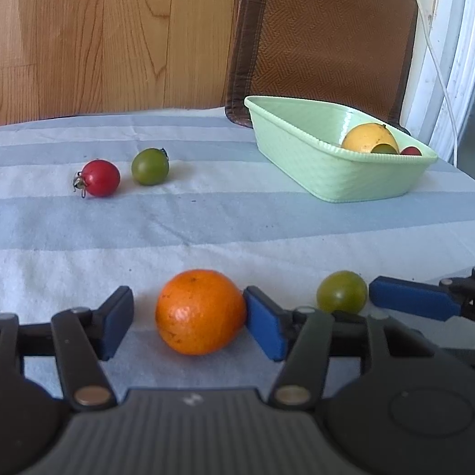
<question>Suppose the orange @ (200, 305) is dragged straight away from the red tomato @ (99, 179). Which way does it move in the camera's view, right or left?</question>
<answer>Right.</answer>
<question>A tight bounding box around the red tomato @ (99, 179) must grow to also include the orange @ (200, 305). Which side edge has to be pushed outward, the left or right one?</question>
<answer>Right.</answer>
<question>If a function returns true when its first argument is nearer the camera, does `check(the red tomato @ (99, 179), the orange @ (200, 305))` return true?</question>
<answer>No.</answer>
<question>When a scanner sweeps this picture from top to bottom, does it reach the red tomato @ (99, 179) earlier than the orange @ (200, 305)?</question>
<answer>Yes.</answer>
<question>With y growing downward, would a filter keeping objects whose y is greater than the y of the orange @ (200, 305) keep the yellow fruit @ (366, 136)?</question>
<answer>No.</answer>
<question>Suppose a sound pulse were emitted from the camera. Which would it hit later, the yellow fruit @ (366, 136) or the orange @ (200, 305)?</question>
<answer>The yellow fruit.</answer>
